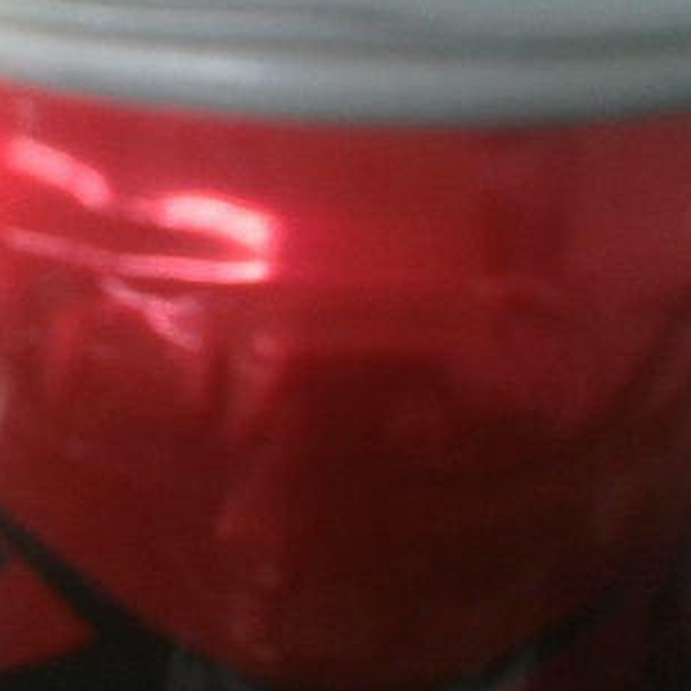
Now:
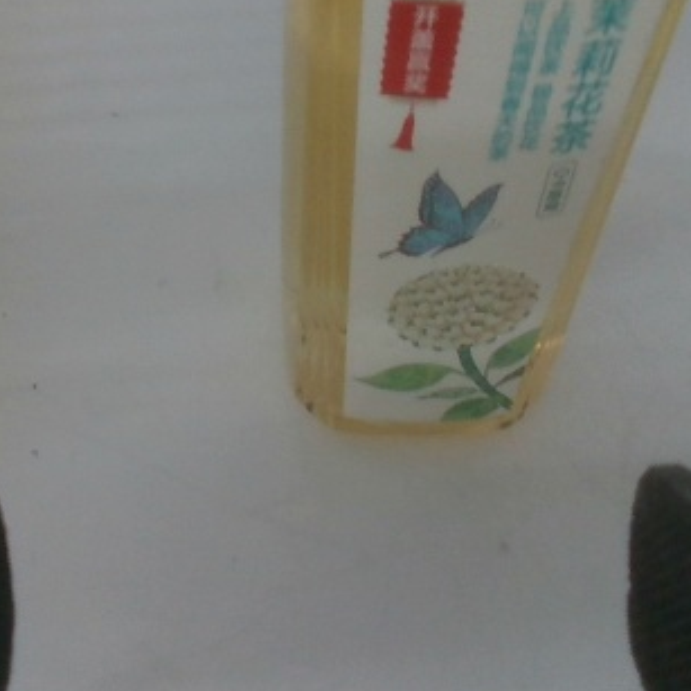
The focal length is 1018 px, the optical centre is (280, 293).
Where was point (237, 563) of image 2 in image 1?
out of view
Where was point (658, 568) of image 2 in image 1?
on the gripper
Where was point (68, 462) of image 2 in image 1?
out of view
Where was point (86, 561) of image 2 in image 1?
out of view
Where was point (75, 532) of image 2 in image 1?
out of view
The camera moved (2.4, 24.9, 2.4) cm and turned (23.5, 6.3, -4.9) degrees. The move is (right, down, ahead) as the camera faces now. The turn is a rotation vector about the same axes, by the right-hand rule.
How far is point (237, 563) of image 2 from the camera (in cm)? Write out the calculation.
Match in image 1: out of view, so can't triangulate
Depth by eye: about 21.7 cm
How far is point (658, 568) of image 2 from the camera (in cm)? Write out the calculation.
Match in image 1: it moves with the camera, so can't triangulate
Depth by eye: about 11.0 cm
